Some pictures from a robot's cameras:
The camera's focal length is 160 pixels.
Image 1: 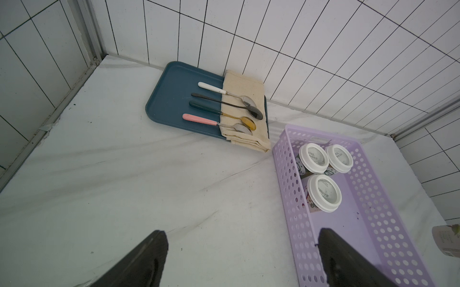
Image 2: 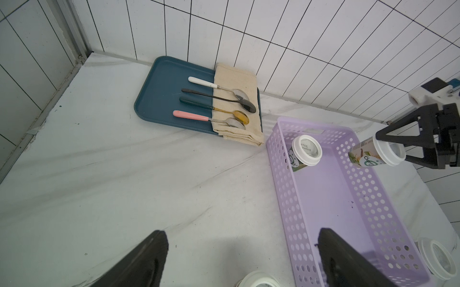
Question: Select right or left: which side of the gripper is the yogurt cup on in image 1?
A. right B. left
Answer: A

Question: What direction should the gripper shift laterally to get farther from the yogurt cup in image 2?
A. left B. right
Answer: A

